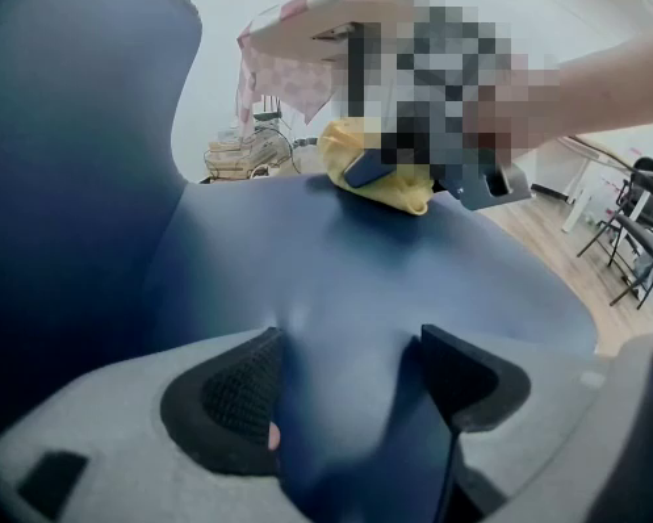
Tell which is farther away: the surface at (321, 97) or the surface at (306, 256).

the surface at (321, 97)

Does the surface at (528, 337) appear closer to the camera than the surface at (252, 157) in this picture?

yes

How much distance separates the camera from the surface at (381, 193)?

0.200 m

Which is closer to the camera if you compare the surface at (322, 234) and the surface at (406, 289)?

the surface at (406, 289)

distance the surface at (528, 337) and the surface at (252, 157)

1.240 m

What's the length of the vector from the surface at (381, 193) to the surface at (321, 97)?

1.112 m

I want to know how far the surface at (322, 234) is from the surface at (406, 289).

0.090 m

